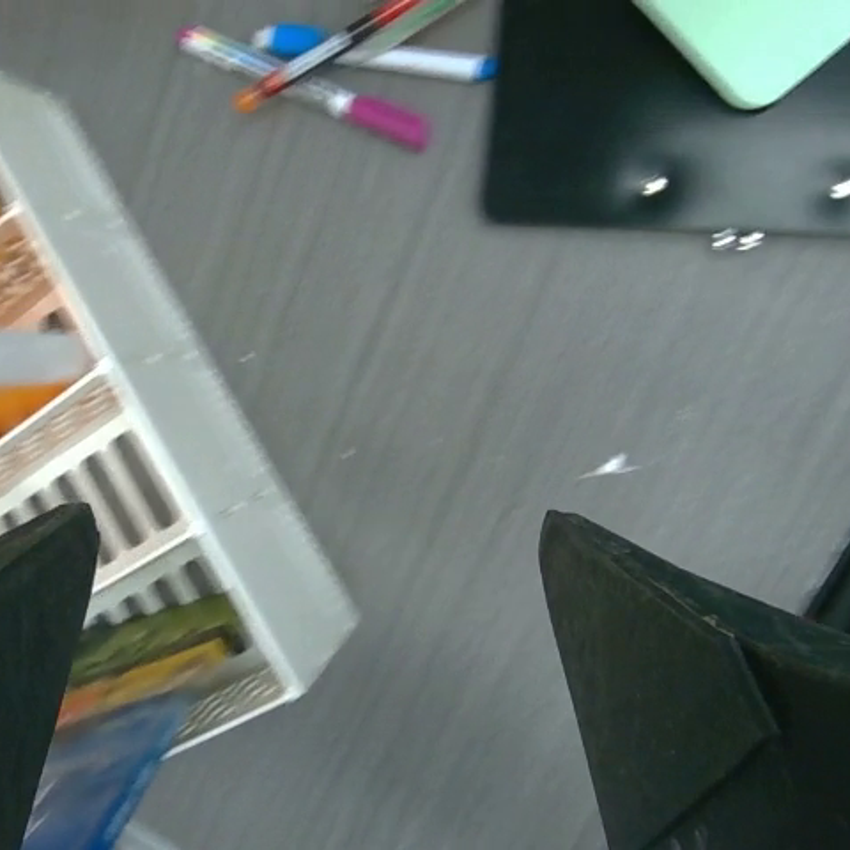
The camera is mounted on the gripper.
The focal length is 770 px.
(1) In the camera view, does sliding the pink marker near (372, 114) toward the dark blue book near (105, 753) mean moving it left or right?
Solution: Left
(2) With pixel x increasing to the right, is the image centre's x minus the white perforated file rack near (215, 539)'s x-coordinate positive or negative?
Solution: Positive
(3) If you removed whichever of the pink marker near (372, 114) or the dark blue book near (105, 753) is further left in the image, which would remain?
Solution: The pink marker
